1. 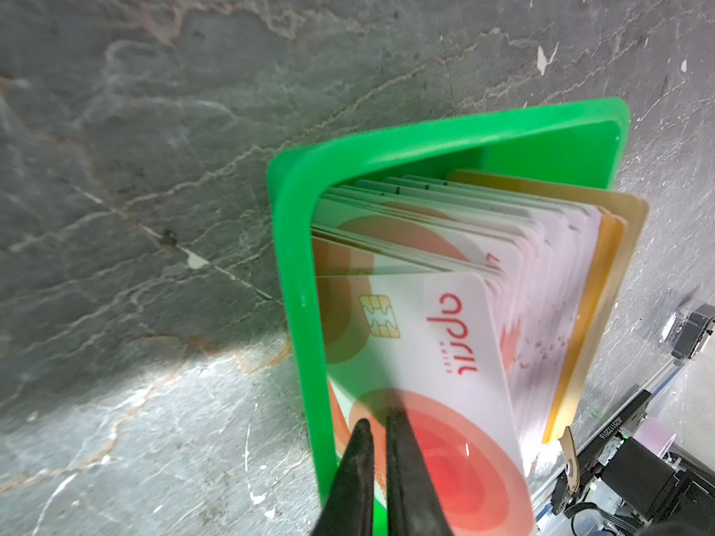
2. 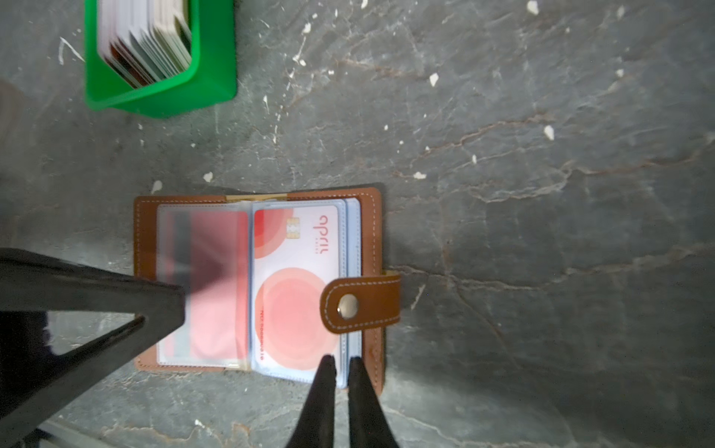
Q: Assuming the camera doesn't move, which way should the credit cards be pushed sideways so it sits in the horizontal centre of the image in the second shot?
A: Right
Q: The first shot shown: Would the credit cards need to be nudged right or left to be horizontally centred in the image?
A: Left
